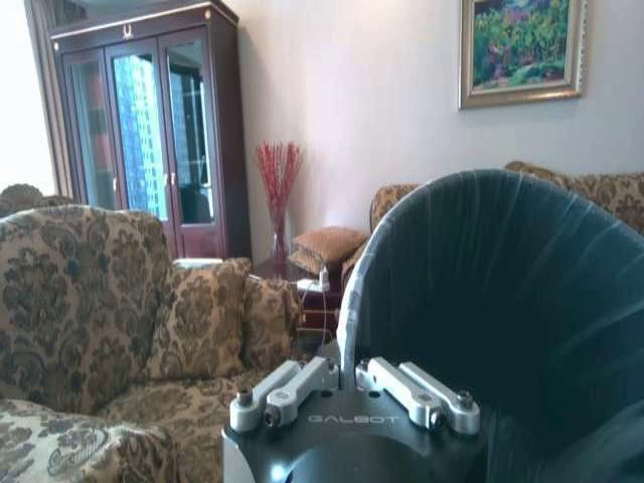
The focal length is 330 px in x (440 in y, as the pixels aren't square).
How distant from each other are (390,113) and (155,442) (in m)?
2.358

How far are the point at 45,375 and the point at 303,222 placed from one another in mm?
2019

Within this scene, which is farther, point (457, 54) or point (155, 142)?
point (155, 142)

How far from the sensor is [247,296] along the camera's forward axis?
1.492 m

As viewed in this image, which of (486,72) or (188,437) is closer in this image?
(188,437)

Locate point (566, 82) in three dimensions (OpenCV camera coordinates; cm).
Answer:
(169.3, -85.6, 229.3)

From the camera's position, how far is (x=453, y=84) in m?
2.474

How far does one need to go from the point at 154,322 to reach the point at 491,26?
102.53 inches

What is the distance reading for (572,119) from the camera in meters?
2.319

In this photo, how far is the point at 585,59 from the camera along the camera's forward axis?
2262mm

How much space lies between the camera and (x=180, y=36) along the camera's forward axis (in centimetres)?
247.6

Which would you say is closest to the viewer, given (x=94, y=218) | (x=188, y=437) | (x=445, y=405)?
(x=445, y=405)

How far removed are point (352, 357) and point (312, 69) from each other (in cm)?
278.4

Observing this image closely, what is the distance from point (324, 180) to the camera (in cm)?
279.5

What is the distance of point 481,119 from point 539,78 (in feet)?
1.395

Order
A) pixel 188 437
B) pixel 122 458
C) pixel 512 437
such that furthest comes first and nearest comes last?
1. pixel 188 437
2. pixel 122 458
3. pixel 512 437

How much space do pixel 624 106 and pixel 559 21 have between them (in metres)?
0.618

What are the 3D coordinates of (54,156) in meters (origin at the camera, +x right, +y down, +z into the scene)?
(-2.389, -0.574, 2.855)

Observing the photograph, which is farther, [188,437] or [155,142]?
[155,142]

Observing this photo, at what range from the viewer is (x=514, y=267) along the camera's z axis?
0.810ft

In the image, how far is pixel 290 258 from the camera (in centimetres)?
256.0

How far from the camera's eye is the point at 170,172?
8.668 feet

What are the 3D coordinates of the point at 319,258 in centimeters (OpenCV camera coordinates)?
(-4.8, 7.4, 227.2)
